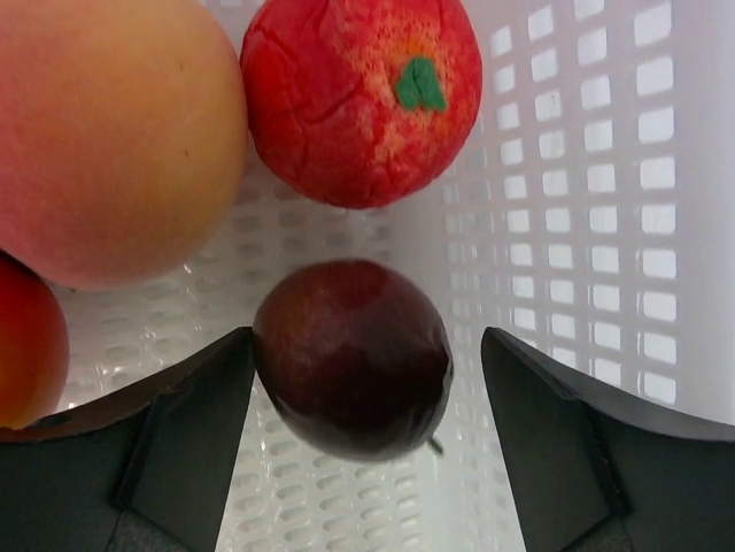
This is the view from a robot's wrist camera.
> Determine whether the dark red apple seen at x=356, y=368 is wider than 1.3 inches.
yes
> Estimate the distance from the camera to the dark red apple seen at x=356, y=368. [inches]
approximately 4.4 inches
